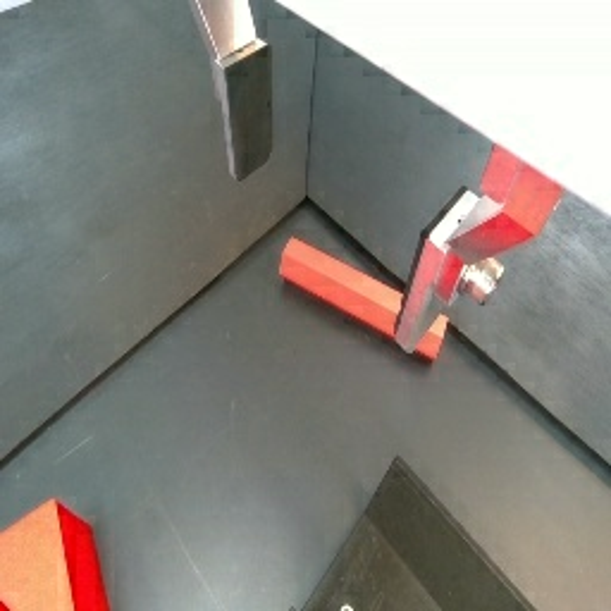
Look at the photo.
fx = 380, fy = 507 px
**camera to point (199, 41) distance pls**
33.8 centimeters

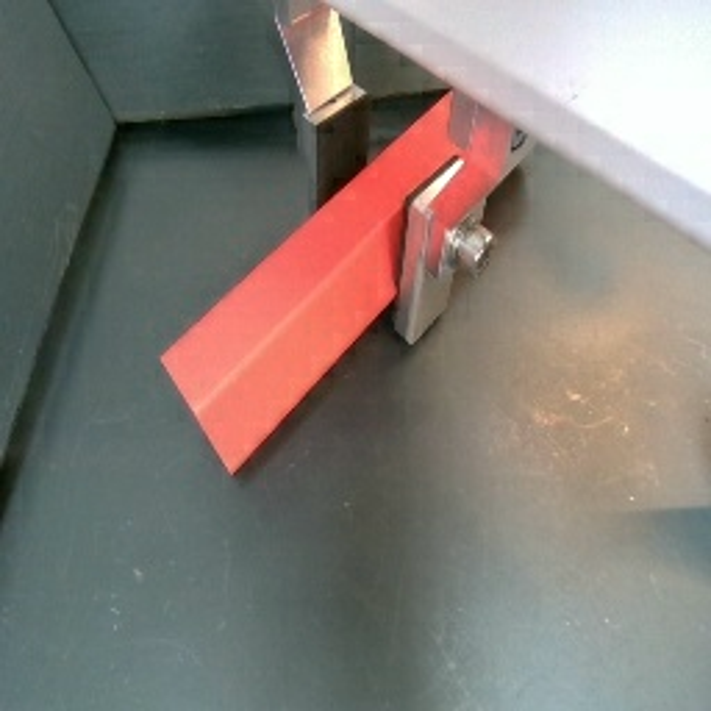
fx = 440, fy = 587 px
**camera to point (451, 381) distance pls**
13.8 centimeters

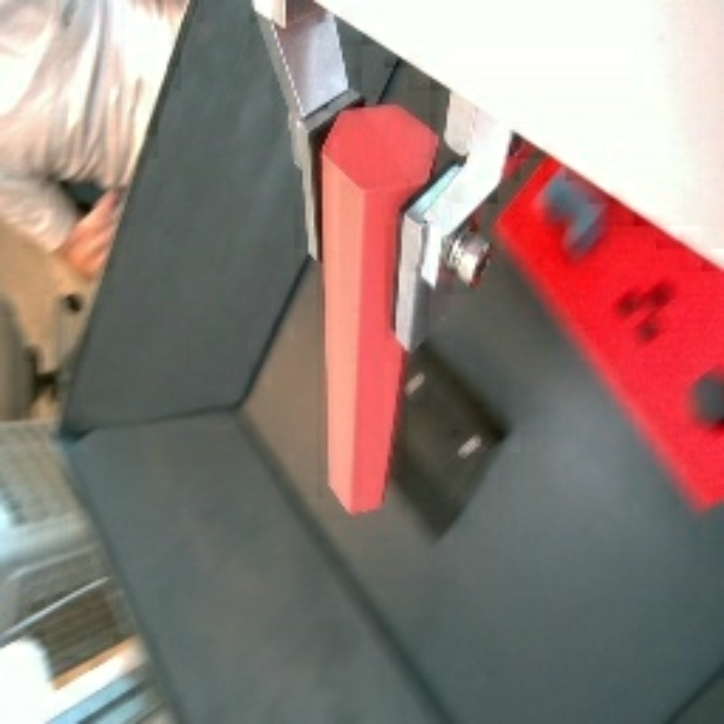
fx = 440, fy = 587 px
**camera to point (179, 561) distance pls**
52.4 centimeters

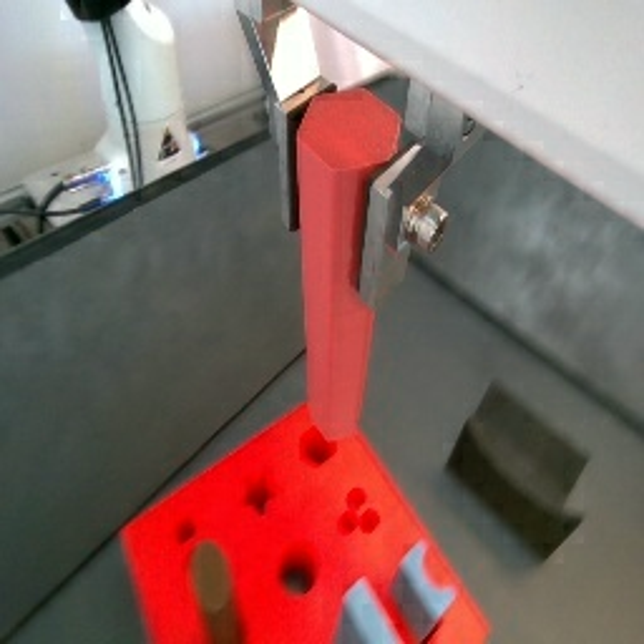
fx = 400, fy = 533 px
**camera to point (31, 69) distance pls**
71.4 centimeters

